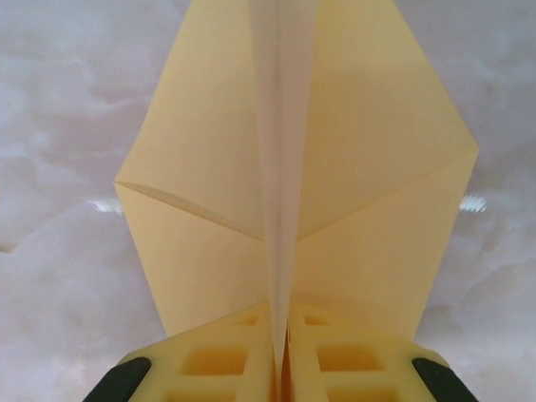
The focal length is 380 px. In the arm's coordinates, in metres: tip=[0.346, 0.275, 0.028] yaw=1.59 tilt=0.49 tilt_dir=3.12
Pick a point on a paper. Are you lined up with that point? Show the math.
Paper: pixel (298, 163)
Spot straight below the gripper: (282, 297)
Offset right in the picture ≈ 0.005 m
Offset up in the picture ≈ 0.040 m
Picture right, in the arm's axes = (cos(yaw), sin(yaw)) = (cos(1.59), sin(1.59)) = (-0.019, 1.000)
Picture up, in the arm's axes = (-sin(yaw), cos(yaw)) = (-1.000, -0.019)
Move = offset right · picture right + offset up · picture up = 0.005 · (-0.019, 1.000) + 0.040 · (-1.000, -0.019) = (-0.040, 0.004) m
Target = tip + move = (0.346, 0.275) + (-0.040, 0.004) = (0.306, 0.279) m
Length of the move = √((-0.040)² + 0.004²) = 0.040 m
Lined up (within 0.02 m)? 0.040 ≥ 0.02, so no
